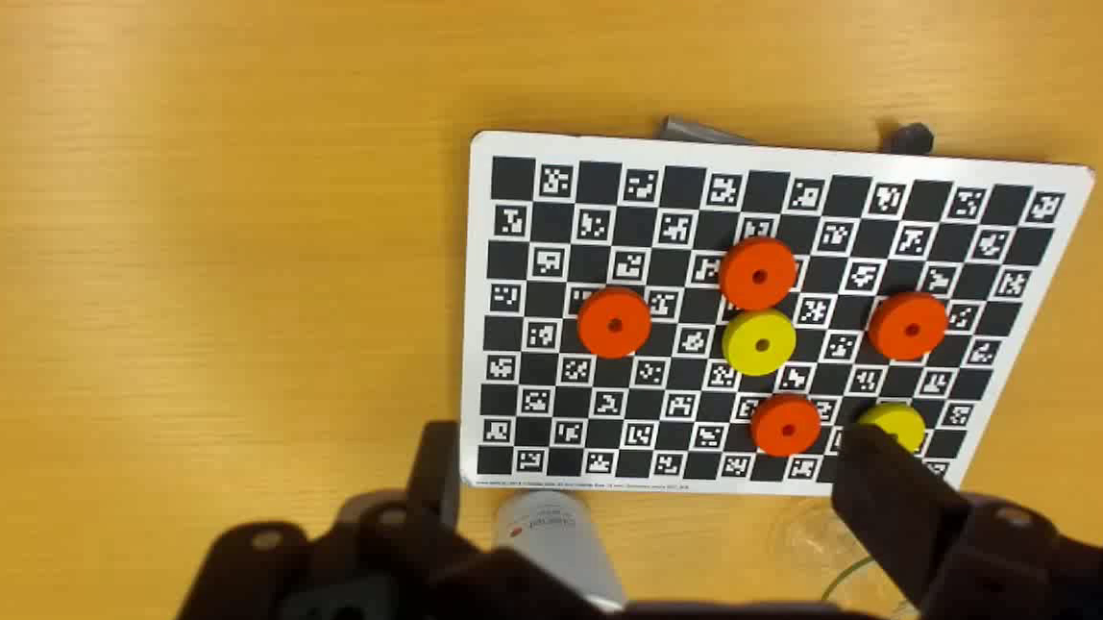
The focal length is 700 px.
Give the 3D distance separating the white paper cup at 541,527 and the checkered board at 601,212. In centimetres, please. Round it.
Taking depth into account, the white paper cup at 541,527 and the checkered board at 601,212 are 17 cm apart.

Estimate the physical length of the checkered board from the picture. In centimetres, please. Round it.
The longest measurement of the checkered board is around 30 cm.

